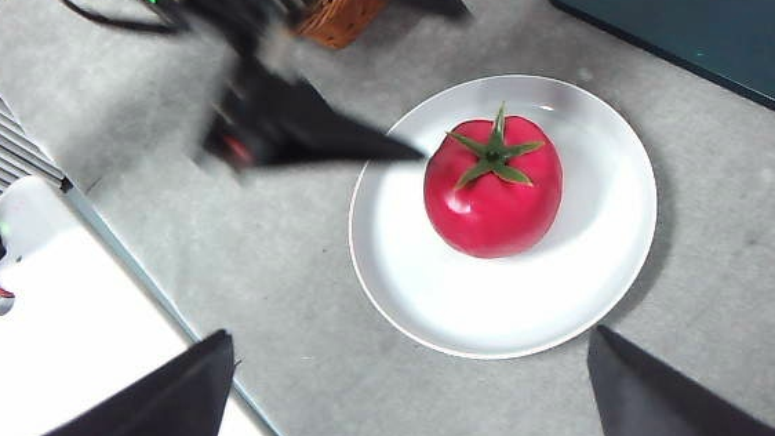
Weighing the plate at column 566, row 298 against the tomato, the one closer to the hand is the tomato.
